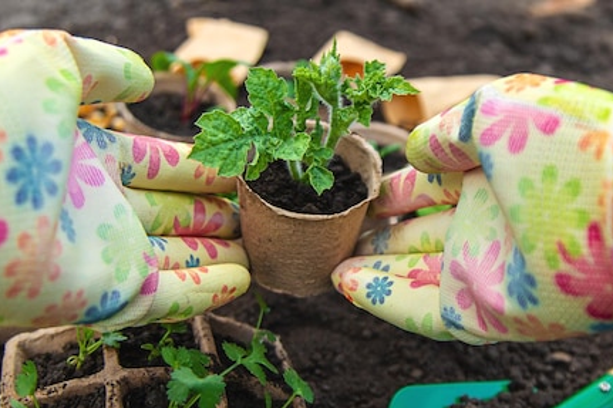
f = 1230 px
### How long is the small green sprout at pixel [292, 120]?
10.0 cm

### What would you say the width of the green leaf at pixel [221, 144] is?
3.1 cm

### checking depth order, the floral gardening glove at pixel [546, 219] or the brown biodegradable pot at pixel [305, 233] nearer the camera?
the floral gardening glove

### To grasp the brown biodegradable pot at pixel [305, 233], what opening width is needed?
6.1 cm

